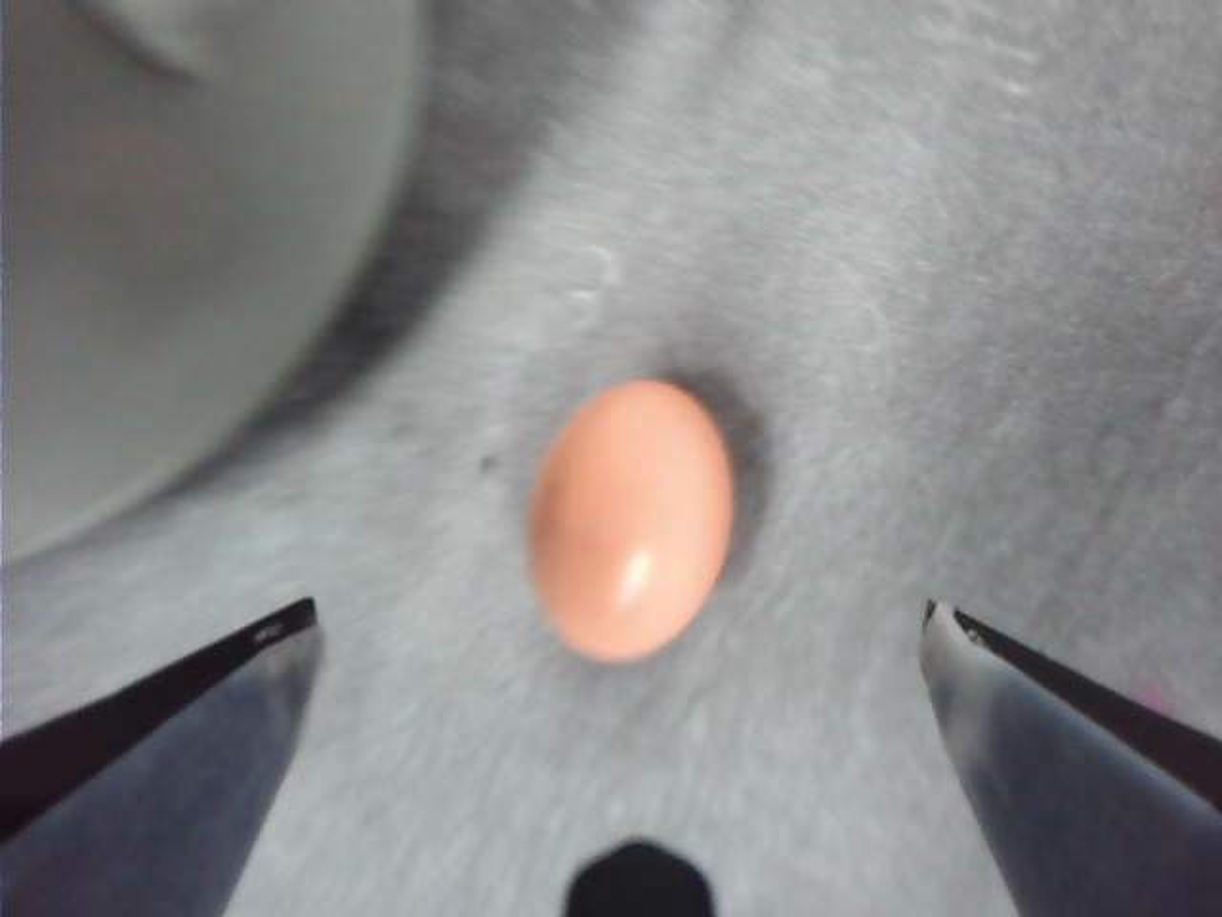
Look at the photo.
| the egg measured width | 1.7 inches. |
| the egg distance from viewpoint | 6.8 inches. |
